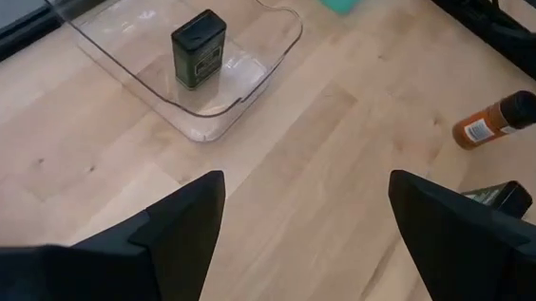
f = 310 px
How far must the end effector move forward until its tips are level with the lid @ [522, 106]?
11 inches
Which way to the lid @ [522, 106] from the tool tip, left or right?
Right
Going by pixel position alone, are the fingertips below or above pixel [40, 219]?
Above
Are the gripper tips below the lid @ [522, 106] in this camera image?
Yes
